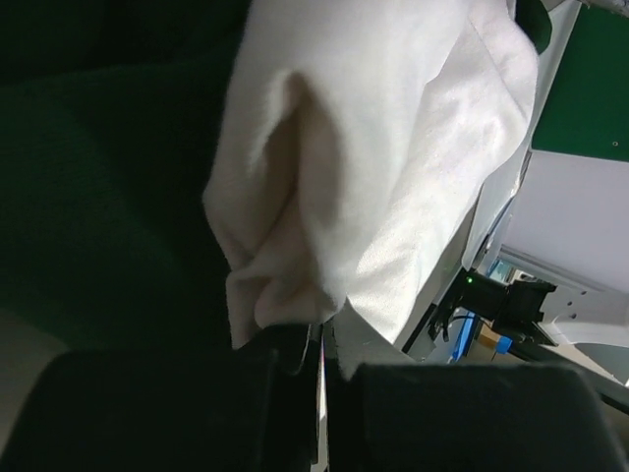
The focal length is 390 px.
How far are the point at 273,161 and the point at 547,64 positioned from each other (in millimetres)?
551

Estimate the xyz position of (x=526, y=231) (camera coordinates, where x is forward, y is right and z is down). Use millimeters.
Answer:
(865, 469, -12)

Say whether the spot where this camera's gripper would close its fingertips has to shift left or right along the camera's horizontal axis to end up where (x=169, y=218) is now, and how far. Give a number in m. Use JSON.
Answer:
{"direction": "left", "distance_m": 0.042}

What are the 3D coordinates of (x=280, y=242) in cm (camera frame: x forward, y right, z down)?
(10.2, -1.0, 0.2)

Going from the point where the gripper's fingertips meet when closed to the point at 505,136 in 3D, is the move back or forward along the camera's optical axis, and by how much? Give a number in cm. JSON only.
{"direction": "forward", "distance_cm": 3.9}

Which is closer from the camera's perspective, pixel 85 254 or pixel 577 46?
pixel 85 254

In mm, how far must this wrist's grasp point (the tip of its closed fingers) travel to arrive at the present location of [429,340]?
511

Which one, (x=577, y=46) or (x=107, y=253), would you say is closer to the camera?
(x=107, y=253)

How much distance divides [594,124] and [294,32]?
660 mm

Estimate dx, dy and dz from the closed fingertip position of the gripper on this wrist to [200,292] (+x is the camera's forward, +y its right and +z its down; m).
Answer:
(-0.021, -0.040, -0.001)

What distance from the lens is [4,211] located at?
0.074 m

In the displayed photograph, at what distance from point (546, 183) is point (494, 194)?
0.291m

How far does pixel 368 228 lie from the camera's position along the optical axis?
104 millimetres

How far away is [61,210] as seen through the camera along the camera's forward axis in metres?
0.082

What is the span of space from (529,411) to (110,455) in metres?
0.033

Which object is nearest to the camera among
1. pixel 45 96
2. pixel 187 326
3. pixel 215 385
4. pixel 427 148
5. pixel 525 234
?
pixel 215 385

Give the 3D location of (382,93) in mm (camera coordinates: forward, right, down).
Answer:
(95, 16, -36)

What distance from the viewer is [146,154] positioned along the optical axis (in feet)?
0.302

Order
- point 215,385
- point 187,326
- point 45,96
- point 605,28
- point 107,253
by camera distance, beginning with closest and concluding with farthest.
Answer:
point 215,385, point 45,96, point 107,253, point 187,326, point 605,28

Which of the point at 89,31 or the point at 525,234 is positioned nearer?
the point at 89,31

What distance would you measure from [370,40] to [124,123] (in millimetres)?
59

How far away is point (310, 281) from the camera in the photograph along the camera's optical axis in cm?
10.2

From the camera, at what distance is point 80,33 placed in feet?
0.241

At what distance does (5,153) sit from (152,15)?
0.041 metres

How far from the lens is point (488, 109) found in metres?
0.171

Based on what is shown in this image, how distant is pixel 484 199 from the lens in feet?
1.673

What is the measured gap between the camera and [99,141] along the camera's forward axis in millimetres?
82
